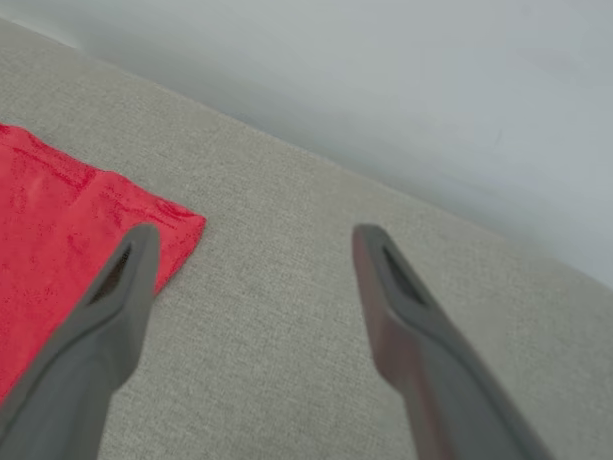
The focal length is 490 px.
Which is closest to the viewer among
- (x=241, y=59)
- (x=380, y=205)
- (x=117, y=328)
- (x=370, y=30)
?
(x=117, y=328)

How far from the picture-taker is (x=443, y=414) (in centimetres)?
7.0

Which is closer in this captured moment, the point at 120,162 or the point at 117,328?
the point at 117,328

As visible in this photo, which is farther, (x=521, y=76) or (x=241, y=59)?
(x=241, y=59)

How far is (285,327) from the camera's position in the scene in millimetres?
322

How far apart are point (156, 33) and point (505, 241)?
43.3 cm

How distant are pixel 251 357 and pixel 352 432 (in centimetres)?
7.5

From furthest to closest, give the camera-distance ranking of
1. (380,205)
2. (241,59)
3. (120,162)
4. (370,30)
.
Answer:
(241,59) → (370,30) → (380,205) → (120,162)

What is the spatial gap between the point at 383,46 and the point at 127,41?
31.8 cm

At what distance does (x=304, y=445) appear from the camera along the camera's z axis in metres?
0.29

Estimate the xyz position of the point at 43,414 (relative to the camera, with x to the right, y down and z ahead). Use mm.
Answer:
(-36, 26, 64)

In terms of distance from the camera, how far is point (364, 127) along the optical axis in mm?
559

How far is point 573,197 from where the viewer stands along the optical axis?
0.54m

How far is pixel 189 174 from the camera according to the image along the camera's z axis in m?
0.36

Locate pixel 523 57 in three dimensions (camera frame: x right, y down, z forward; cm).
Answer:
(18.4, -14.8, 43.0)

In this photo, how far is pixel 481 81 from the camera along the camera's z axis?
463 millimetres

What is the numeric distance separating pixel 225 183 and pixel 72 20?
15.20 inches

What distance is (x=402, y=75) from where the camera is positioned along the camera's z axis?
1.592 ft

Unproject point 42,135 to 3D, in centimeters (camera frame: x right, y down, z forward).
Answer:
(-20.0, -7.2, 34.6)

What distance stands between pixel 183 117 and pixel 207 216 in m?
0.10

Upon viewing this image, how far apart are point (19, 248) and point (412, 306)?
11.66 inches

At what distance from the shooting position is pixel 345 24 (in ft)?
1.51

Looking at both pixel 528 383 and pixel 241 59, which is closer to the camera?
pixel 528 383
